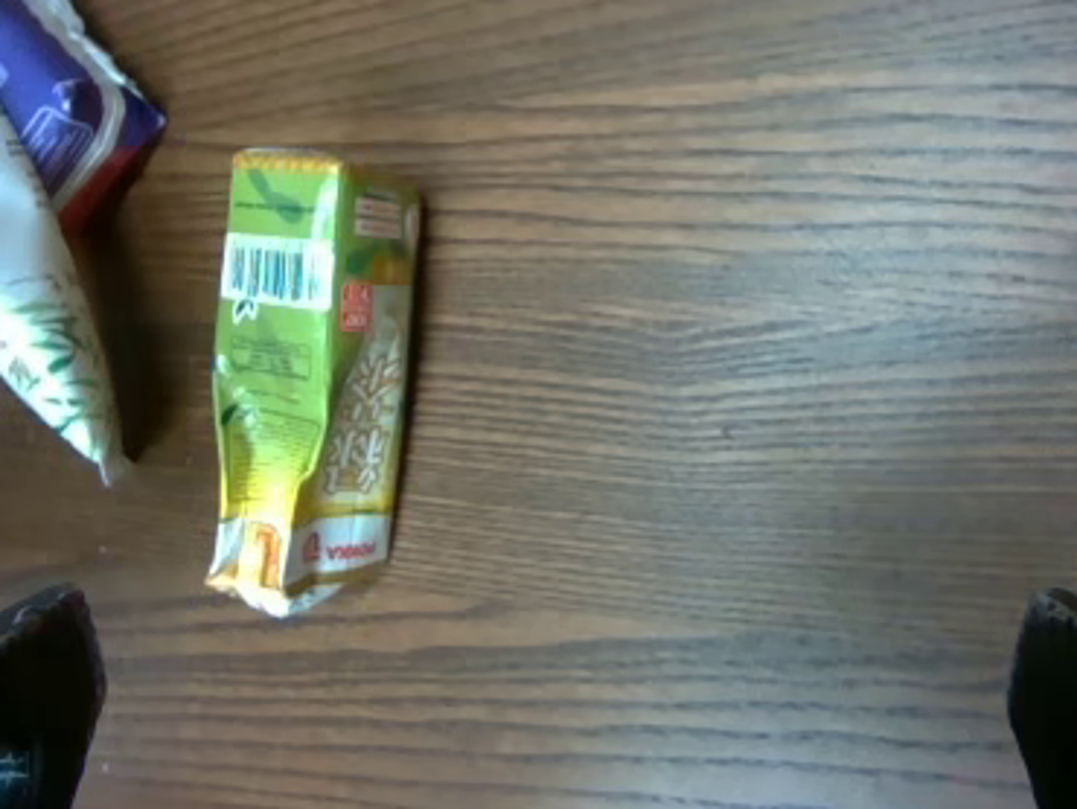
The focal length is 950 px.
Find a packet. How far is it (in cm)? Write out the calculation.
Location: (321, 219)
Endpoints: (291, 613), (327, 155)
Span in the image = √((327 − 291)² + (613 − 155)²) = 459 px
Physical span ≈ 13.7 cm
Depth = focal length × physical span ÷ span in the image = 950 × 13.7 ÷ 459 = 28.4 cm
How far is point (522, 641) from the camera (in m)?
0.30
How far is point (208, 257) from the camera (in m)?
0.36
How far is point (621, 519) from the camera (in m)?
0.29
